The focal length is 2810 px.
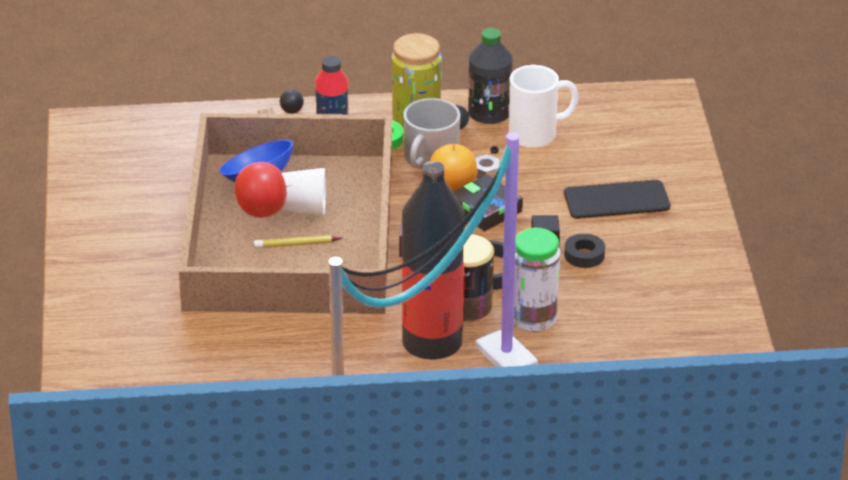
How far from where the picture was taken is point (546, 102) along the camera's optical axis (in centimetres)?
440.6

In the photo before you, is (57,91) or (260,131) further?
(57,91)

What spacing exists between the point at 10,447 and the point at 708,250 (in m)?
1.34

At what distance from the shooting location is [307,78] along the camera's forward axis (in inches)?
226.15

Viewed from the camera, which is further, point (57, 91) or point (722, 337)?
point (57, 91)

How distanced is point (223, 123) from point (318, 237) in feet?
0.92

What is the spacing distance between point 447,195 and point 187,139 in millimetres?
708

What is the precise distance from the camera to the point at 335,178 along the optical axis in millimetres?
4379

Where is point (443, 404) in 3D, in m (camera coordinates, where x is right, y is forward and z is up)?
(0.025, 3.571, -0.209)

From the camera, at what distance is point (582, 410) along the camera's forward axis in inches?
141.66

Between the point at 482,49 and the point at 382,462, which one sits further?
the point at 482,49

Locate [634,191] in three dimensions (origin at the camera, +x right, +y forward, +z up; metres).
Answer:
(0.326, 4.347, 0.075)

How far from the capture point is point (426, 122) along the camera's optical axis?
14.590ft

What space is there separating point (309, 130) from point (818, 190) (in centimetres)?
141.5

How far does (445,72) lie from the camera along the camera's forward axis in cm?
576.4

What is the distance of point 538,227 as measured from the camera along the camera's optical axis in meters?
4.22

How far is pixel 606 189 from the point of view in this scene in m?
4.35
